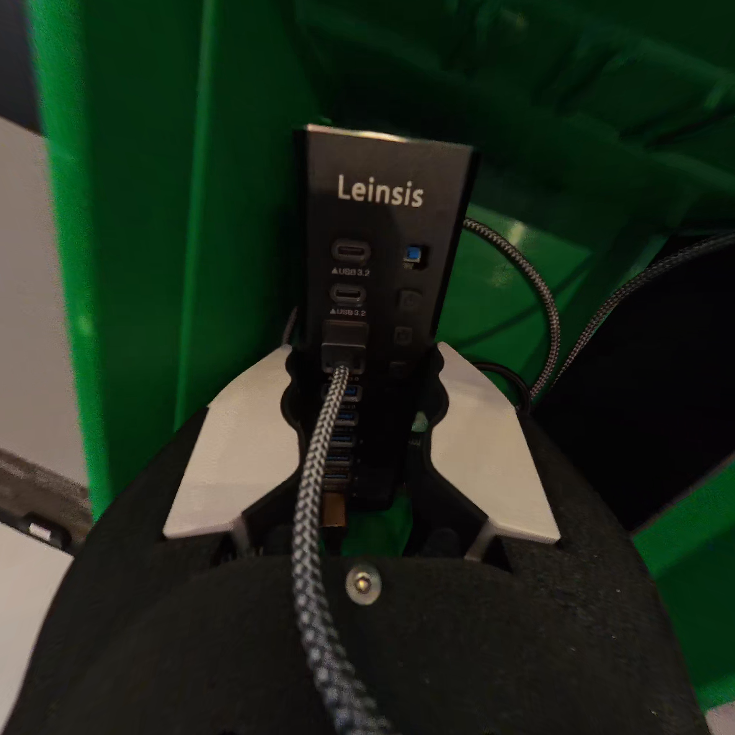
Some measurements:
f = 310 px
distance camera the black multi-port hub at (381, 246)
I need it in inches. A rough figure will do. Around 4 in.
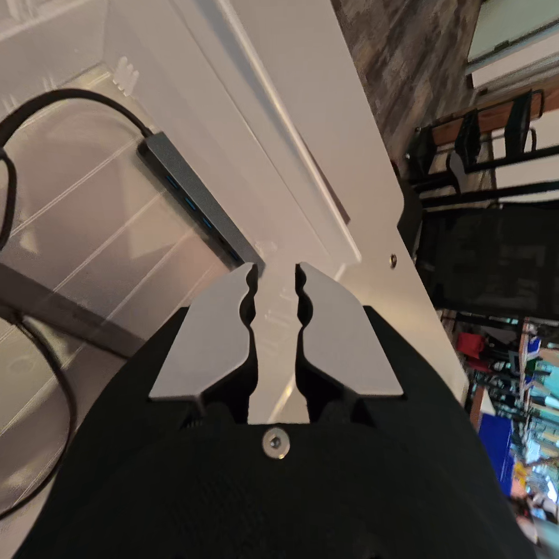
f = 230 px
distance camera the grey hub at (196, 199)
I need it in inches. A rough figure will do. Around 7 in.
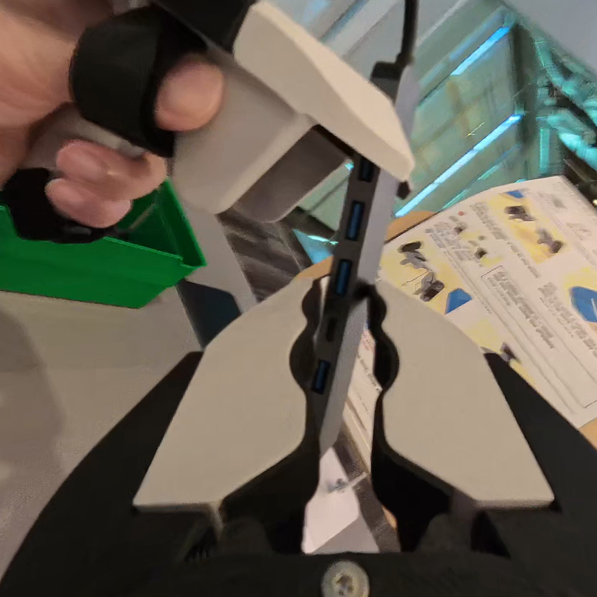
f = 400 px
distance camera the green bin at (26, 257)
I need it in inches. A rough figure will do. Around 14 in.
